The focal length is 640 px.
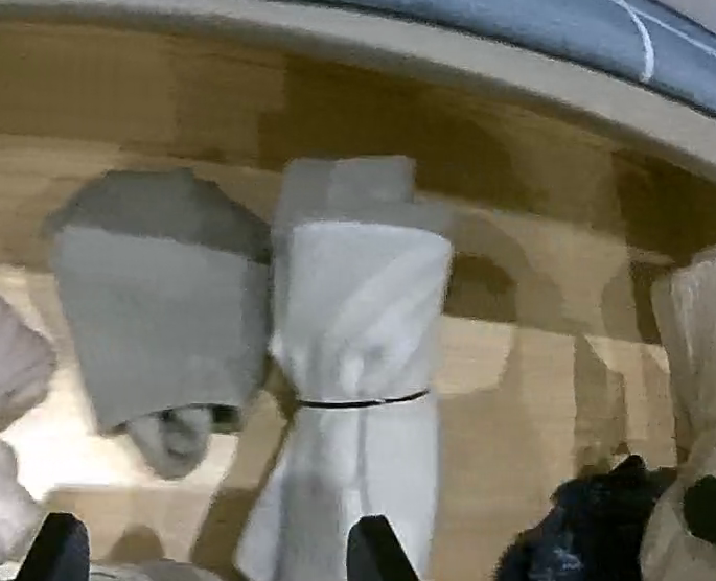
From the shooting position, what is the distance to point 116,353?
195mm

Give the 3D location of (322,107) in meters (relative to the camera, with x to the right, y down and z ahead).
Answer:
(-0.014, -0.084, 0.286)

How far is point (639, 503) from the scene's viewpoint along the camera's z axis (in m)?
0.25

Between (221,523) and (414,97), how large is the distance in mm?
216

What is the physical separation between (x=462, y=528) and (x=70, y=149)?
221mm

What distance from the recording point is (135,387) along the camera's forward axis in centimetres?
19.5

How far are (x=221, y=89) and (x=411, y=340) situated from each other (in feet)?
0.48

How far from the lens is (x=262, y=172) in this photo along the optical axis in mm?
265

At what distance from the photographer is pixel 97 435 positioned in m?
0.21

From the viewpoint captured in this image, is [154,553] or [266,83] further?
[266,83]

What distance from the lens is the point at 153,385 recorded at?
0.20 m

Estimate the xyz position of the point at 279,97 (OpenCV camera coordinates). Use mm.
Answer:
(-33, -87, 279)

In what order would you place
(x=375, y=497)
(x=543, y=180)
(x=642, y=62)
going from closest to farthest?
1. (x=642, y=62)
2. (x=375, y=497)
3. (x=543, y=180)

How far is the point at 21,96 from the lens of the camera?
23.5cm

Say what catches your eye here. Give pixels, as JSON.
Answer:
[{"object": "band", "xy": [362, 403]}]

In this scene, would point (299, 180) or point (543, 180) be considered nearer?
point (299, 180)

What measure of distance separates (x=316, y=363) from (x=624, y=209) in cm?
23.6

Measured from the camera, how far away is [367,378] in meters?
0.19
